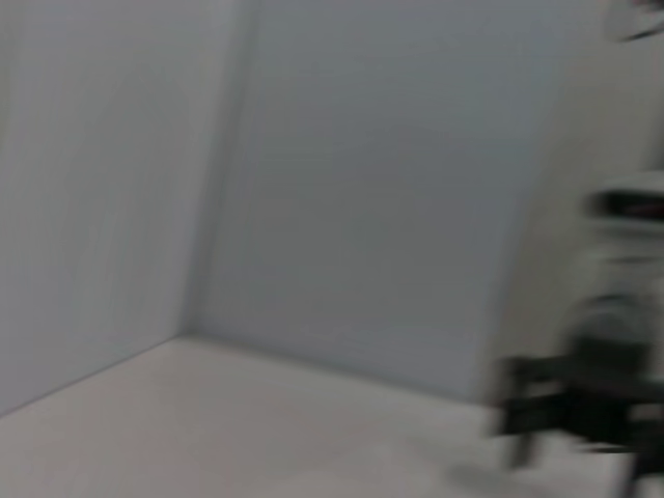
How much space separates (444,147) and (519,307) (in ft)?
0.710

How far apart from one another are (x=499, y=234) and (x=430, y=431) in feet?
0.783

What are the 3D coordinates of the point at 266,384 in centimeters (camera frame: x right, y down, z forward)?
(-6.2, 13.9, 66.1)

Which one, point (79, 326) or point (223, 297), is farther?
point (223, 297)

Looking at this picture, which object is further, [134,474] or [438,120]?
[438,120]

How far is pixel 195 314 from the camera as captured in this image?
787mm

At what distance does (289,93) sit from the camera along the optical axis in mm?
732

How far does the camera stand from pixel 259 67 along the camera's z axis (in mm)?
729

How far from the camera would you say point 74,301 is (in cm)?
54.4

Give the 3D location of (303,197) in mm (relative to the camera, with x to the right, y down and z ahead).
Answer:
(-26, -65, 754)

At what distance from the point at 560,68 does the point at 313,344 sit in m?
0.421

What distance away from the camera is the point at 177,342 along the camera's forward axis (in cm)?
73.8

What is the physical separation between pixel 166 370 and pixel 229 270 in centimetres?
17.7

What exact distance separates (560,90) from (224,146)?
37.5cm

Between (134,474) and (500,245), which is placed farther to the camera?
(500,245)

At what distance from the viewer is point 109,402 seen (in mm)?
562

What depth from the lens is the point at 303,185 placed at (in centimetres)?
75.1

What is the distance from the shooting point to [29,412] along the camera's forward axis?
51.8 centimetres

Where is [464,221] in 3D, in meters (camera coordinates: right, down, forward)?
(0.159, -0.035, 0.724)

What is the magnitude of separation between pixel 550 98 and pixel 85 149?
1.561ft

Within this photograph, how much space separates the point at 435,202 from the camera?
2.378 feet
